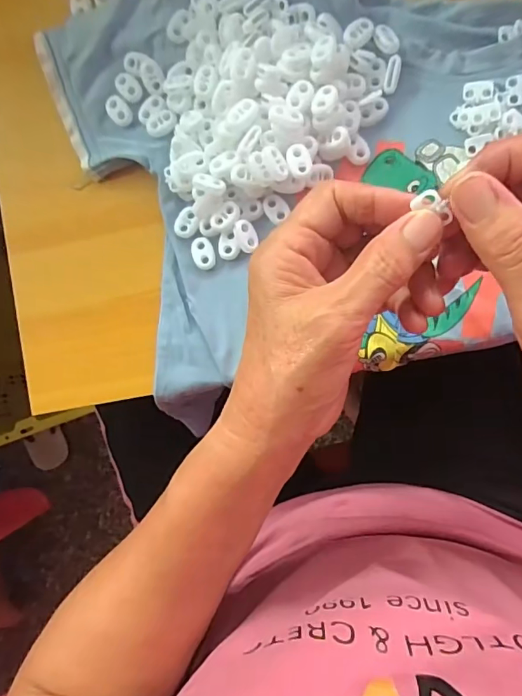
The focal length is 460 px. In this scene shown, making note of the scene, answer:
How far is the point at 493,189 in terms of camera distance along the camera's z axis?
18.3cm

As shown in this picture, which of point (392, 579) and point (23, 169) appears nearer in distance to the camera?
point (392, 579)

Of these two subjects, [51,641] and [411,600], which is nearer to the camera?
[411,600]

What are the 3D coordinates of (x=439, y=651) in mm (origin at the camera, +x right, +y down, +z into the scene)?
(80, 137, 209)

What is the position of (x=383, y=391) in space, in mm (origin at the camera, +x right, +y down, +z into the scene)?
(136, 48, 515)

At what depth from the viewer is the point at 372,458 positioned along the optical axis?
50.0 centimetres

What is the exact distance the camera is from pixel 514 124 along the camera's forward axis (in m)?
0.297

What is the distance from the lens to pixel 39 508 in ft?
2.793

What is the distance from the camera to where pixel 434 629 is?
221 mm

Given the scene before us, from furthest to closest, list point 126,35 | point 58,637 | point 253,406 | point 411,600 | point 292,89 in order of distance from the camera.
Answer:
point 126,35 > point 292,89 > point 58,637 > point 411,600 > point 253,406

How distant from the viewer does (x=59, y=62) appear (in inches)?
13.13

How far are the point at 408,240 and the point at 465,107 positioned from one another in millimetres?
172

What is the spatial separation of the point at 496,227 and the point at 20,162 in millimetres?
338

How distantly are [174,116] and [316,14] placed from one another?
114 millimetres

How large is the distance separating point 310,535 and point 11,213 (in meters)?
0.329

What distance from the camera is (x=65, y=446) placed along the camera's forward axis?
34.70 inches

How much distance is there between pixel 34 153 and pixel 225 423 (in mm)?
280

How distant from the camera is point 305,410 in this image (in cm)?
20.1

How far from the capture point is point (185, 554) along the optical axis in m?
0.238

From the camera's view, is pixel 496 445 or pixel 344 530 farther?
pixel 496 445

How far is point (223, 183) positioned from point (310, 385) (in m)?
0.172

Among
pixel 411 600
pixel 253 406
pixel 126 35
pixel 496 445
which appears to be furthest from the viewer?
pixel 496 445

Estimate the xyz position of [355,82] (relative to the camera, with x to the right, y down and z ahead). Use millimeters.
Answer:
(62, -174, 304)
